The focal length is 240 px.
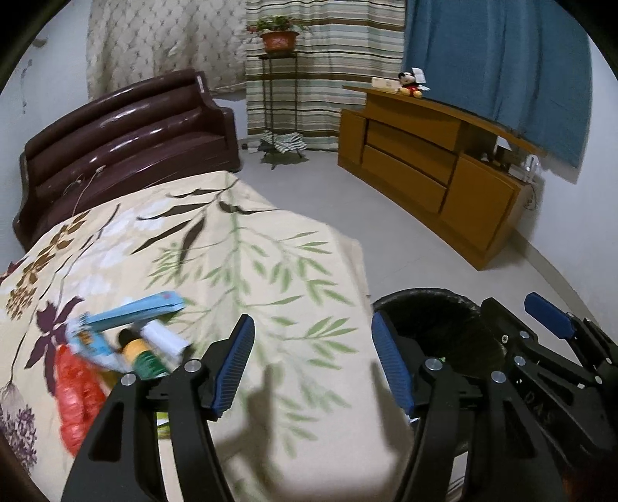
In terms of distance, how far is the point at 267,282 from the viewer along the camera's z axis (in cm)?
19.1

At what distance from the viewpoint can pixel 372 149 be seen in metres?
1.395

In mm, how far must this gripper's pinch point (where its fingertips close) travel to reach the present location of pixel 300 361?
34

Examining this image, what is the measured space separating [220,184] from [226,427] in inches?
14.04

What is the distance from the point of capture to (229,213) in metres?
0.285

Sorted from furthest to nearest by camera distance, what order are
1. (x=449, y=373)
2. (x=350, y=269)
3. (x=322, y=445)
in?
1. (x=350, y=269)
2. (x=322, y=445)
3. (x=449, y=373)

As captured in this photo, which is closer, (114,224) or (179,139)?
(114,224)

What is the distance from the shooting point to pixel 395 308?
324mm

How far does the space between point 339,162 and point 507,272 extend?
4.794 feet

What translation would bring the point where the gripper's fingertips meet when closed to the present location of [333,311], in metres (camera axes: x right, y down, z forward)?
(0.015, 0.003, 0.040)

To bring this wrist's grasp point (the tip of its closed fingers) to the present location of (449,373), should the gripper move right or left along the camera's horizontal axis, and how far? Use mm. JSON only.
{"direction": "right", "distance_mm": 47}

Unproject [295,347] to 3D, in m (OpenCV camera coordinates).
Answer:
(-0.011, 0.058, 0.149)

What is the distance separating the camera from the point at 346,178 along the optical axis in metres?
1.653

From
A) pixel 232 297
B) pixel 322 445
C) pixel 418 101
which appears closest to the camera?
pixel 322 445

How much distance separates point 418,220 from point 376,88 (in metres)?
0.898

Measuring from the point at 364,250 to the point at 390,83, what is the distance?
110.2 cm

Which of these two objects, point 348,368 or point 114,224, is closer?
point 348,368

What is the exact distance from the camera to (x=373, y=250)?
1.114m

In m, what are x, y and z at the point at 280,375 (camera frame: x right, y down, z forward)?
(-0.020, 0.072, 0.135)

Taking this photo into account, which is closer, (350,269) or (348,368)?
(348,368)

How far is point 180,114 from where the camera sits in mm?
1543

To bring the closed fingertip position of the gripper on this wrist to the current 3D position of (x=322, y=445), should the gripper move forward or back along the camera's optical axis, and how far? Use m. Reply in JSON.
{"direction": "back", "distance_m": 0.027}

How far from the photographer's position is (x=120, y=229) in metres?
0.268

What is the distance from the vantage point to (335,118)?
1.842 metres

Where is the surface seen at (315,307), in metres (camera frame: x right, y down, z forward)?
(0.002, 0.035, 0.172)

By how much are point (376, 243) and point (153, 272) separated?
1.072 metres

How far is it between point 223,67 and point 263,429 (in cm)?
247.6
